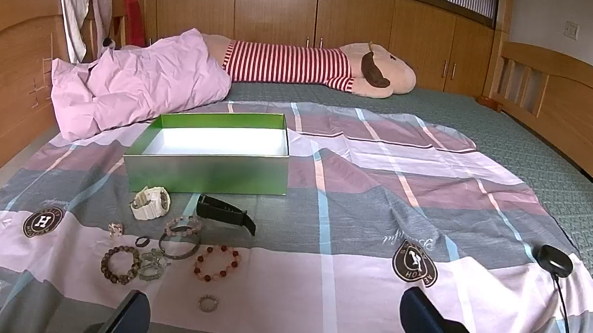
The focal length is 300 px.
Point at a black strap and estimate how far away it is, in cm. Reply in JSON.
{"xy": [214, 208], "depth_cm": 42.4}
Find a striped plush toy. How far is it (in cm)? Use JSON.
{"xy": [357, 67], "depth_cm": 107.0}
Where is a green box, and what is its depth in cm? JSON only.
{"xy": [211, 142], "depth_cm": 62.7}
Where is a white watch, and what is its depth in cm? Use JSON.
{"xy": [149, 204], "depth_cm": 41.0}
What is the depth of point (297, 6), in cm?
115.4
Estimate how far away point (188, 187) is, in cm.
47.4
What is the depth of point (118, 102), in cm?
67.2
